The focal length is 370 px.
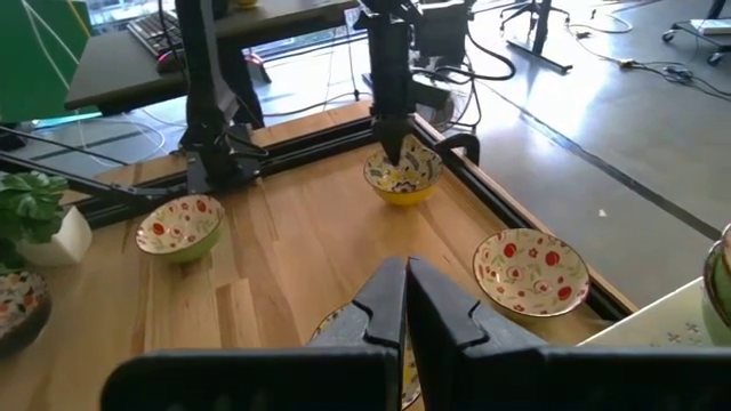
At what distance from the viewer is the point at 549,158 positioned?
6.671 ft

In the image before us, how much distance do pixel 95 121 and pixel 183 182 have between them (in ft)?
9.18

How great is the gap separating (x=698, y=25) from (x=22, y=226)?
392.2 centimetres

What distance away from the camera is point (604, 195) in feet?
5.82

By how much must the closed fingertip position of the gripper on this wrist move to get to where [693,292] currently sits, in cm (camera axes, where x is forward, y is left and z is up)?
(14.6, -21.3, -4.3)

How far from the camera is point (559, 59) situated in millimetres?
2951

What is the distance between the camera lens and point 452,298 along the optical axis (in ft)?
0.25

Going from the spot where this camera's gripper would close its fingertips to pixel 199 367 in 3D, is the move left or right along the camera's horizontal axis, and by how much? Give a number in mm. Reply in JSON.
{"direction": "left", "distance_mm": 27}

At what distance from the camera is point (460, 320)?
0.219 feet

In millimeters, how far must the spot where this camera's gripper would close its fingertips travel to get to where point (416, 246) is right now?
416

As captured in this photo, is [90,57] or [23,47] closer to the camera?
[90,57]

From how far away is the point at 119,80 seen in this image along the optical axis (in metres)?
0.95

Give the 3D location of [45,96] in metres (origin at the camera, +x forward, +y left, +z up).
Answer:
(2.399, 2.149, 0.712)

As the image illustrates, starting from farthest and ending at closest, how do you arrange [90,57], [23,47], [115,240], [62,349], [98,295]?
1. [23,47]
2. [90,57]
3. [115,240]
4. [98,295]
5. [62,349]

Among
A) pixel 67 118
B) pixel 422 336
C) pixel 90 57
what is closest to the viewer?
pixel 422 336

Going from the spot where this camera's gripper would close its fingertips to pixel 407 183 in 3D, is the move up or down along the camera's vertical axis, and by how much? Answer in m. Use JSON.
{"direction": "up", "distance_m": 0.055}

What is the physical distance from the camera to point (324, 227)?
56.4cm

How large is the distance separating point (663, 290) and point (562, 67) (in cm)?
205.4

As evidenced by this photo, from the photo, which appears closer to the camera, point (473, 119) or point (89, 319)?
point (89, 319)

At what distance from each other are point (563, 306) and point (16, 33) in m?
3.11

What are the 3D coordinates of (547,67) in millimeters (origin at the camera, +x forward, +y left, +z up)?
(2877, -1367, 1074)

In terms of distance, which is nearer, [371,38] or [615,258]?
[371,38]

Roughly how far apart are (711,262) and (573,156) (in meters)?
2.04

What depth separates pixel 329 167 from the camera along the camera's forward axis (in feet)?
2.24

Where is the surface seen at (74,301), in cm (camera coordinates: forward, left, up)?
(50.0, 40.8, -13.2)

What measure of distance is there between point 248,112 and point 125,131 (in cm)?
213.6

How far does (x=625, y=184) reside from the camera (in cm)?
181.2
